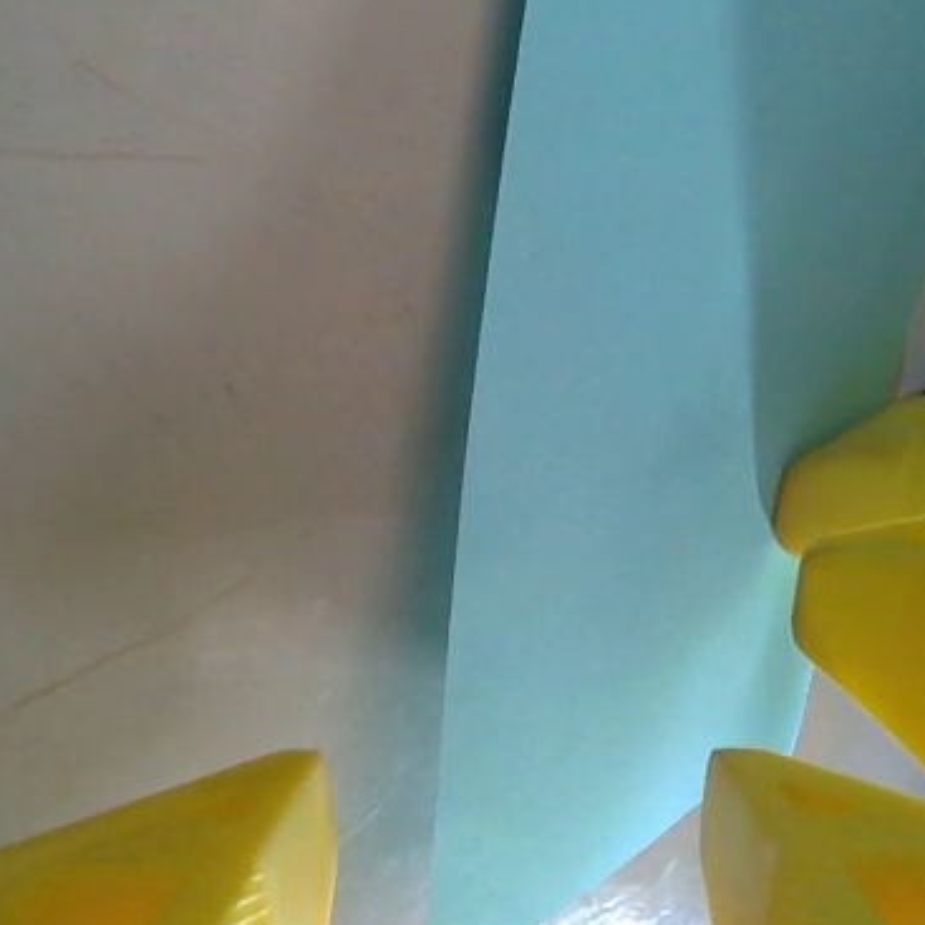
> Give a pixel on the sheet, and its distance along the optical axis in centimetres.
(701, 311), 13cm
